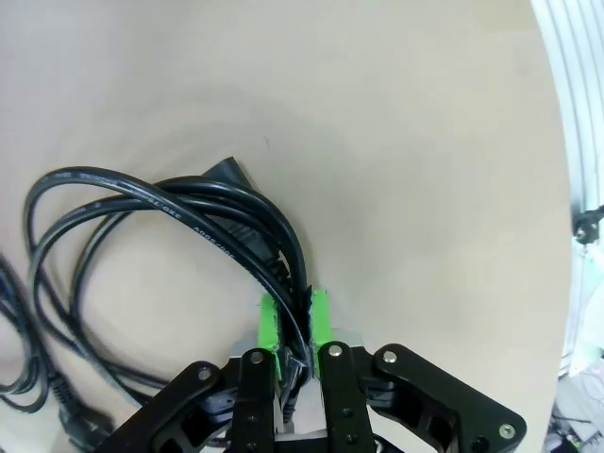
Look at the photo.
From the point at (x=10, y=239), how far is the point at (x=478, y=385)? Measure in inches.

13 in.

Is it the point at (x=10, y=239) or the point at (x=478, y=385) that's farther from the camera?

The point at (x=478, y=385).

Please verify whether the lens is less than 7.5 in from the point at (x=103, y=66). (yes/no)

Yes.

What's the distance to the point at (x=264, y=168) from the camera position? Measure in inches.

6 in.

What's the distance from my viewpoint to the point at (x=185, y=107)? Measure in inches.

5 in.

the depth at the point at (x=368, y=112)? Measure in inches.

6 in.

